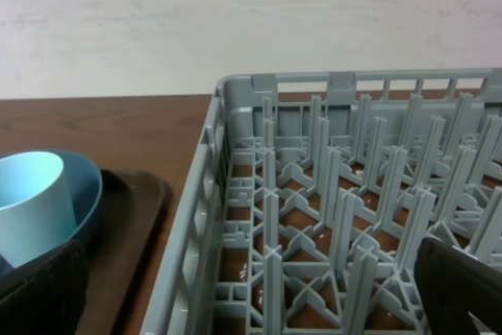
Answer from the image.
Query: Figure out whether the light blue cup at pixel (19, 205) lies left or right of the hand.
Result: left
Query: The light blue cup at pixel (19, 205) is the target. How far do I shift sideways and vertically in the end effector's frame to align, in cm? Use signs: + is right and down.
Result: (-16.2, 6.8)
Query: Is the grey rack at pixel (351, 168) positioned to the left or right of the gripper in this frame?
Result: right
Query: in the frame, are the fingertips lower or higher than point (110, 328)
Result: higher
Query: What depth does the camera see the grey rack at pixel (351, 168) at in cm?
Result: 41.5
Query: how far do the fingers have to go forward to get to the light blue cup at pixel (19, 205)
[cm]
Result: 12.8
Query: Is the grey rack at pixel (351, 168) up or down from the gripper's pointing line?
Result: down
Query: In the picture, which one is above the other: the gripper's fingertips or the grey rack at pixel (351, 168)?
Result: the grey rack at pixel (351, 168)
